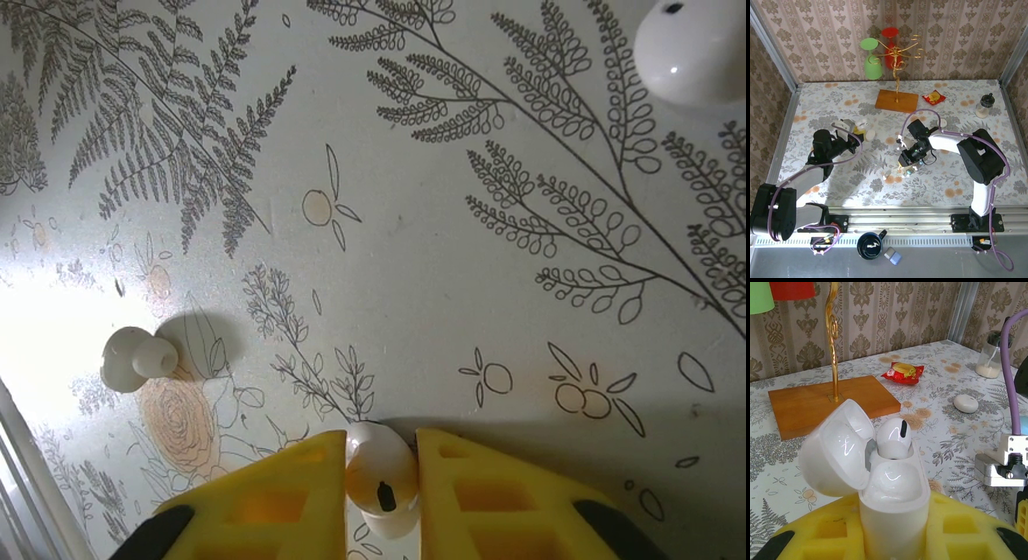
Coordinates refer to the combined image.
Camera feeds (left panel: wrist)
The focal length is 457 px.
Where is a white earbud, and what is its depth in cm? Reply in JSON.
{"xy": [379, 479], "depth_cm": 8.5}
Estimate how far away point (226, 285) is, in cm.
12.2
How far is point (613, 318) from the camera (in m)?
0.072
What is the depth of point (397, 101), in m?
0.087
